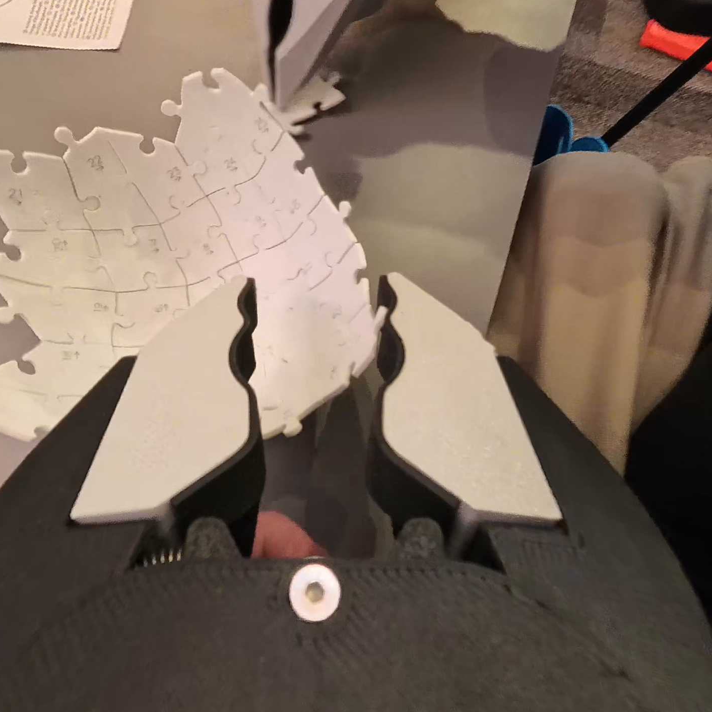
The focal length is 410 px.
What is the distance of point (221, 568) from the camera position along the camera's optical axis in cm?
5.3

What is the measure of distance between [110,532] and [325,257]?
0.104m

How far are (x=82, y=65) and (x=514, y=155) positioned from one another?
0.229 meters

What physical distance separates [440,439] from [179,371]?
55 millimetres

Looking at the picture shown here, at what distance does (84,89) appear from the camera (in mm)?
184

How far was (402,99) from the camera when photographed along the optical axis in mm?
194

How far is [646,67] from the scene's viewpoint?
3.530 feet

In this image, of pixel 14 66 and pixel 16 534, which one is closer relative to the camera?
pixel 16 534

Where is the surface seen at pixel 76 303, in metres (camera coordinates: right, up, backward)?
(-0.102, 0.020, -0.136)

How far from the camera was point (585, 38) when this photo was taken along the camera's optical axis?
1081 mm

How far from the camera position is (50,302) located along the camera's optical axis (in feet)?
0.429

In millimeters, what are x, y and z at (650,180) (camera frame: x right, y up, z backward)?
(138, 86, -199)

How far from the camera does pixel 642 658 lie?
55 millimetres

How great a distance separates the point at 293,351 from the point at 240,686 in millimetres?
106

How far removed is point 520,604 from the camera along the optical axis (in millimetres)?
54

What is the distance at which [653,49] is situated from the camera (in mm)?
1091

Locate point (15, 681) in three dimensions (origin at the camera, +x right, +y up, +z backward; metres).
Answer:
(-0.036, -0.033, -0.043)

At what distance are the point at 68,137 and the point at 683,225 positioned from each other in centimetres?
26.0

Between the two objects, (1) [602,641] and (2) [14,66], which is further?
(2) [14,66]
